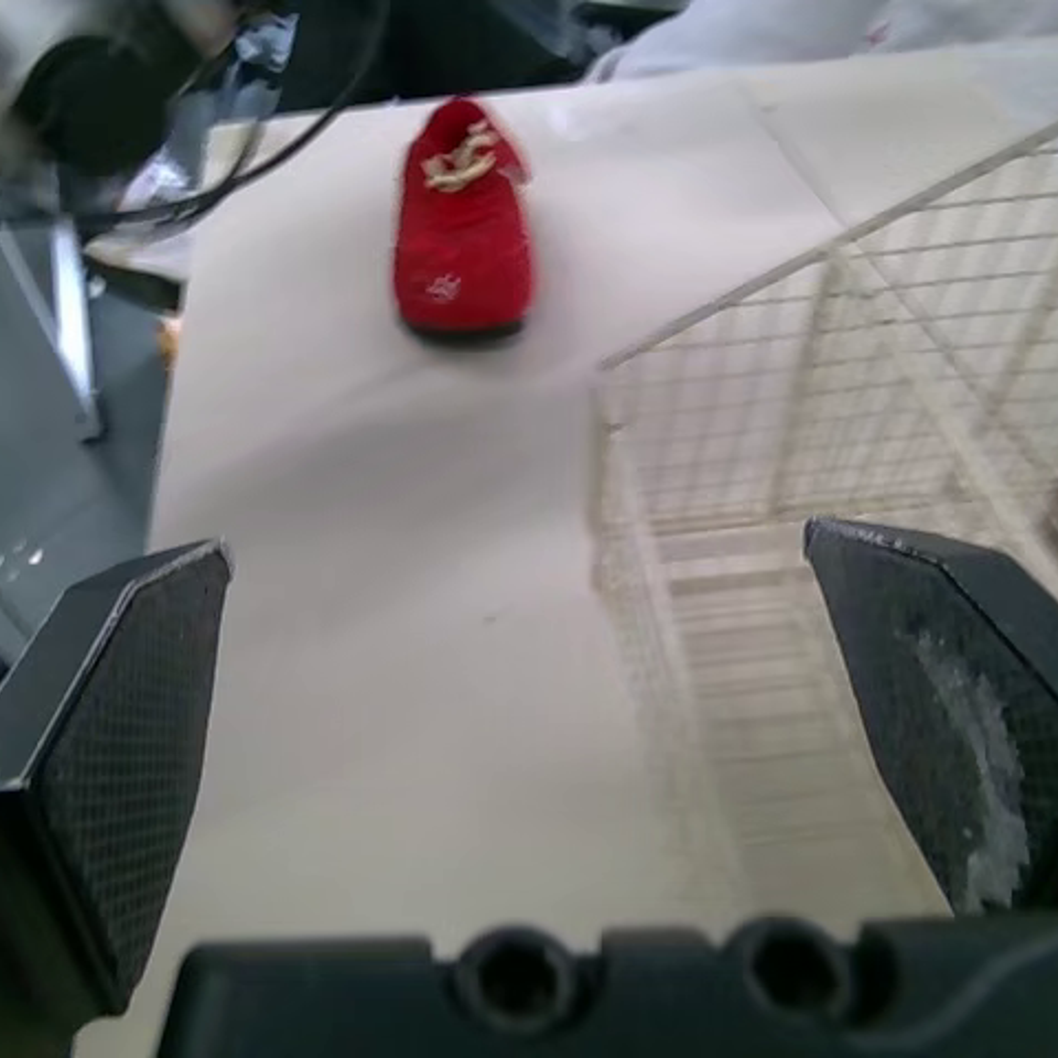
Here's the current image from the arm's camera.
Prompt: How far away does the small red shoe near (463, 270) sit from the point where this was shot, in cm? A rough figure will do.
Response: 43 cm

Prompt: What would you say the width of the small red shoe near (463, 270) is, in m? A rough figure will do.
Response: 0.07 m

